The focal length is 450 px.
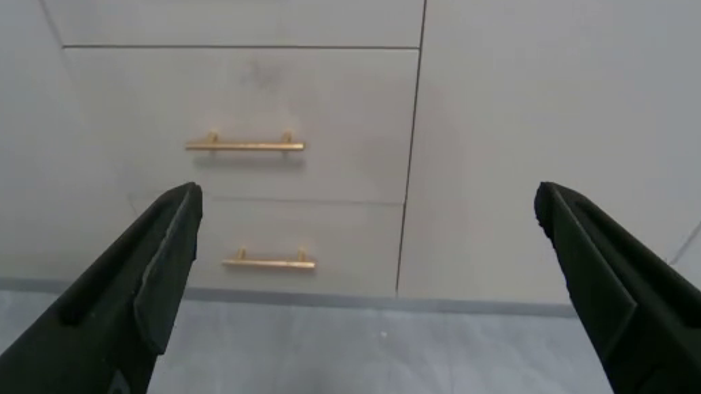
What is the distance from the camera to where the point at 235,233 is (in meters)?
0.75

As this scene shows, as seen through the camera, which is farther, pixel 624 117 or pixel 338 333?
pixel 338 333

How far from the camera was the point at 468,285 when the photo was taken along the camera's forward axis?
86.2 centimetres

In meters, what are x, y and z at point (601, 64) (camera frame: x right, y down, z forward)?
(0.294, -0.156, 0.533)

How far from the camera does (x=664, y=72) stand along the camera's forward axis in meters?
0.54

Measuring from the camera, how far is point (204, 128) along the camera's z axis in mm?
590

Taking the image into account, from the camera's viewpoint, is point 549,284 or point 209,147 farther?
point 549,284

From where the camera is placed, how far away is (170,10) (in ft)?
1.58

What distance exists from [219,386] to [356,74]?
1.835ft

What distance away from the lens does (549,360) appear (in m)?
0.76

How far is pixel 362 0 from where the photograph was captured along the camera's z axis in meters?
0.48

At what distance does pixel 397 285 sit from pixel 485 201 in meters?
0.26

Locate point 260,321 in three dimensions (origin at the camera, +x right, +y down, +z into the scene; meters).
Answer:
(-0.168, 0.230, 0.821)

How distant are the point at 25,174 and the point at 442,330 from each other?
727mm

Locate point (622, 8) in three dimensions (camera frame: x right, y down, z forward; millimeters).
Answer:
(292, -202, 488)

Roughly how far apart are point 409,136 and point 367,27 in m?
0.16

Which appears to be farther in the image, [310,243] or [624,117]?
[310,243]

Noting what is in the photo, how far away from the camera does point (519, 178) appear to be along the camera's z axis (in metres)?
0.66

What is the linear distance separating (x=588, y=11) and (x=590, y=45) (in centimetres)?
4.2

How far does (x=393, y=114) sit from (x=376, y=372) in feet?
1.45

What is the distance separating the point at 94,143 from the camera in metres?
0.61
